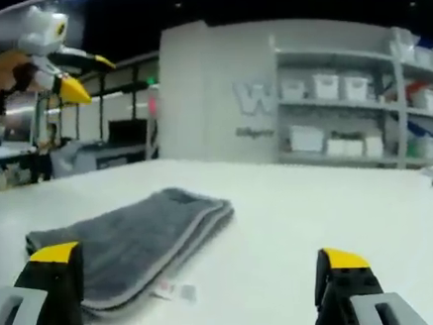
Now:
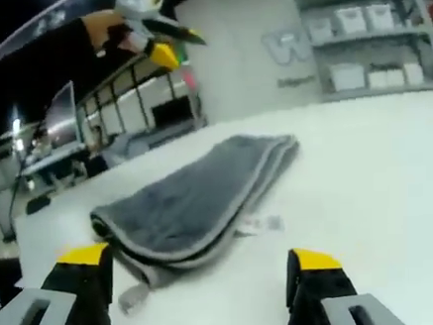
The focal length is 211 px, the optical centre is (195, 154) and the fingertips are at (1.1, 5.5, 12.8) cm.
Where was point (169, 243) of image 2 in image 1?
[90, 292]
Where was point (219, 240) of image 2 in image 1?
[135, 299]
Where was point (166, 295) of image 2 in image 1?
out of view
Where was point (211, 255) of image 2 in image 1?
[127, 310]
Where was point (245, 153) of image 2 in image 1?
[179, 211]
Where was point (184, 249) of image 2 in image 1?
[103, 300]
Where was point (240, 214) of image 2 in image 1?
[158, 278]
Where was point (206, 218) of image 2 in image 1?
[127, 276]
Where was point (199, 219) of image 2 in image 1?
[120, 275]
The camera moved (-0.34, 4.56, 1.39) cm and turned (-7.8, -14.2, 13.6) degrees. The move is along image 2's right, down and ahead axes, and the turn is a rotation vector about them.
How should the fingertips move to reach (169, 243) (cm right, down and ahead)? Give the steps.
Match in image 1: (90, 292)
Lens distortion: too large to triangulate
Depth ≈ 16.0 cm
Right of the camera ≈ -2.1 cm
Down from the camera ≈ 7.3 cm
From the fingertips = (right, down, depth) - fingertips = (-2.1, 7.3, 16.0) - (1.1, 5.5, 12.8) = (-3.2, 1.8, 3.2) cm
Is that point where the fingertips would close? no
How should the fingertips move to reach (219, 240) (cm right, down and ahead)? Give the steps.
Match in image 1: (135, 299)
Lens distortion: too large to triangulate
Depth ≈ 16.9 cm
Right of the camera ≈ 2.1 cm
Down from the camera ≈ 7.4 cm
From the fingertips = (right, down, depth) - fingertips = (2.1, 7.4, 16.9) - (1.1, 5.5, 12.8) = (1.0, 1.9, 4.1) cm
Is that point where the fingertips would close? no
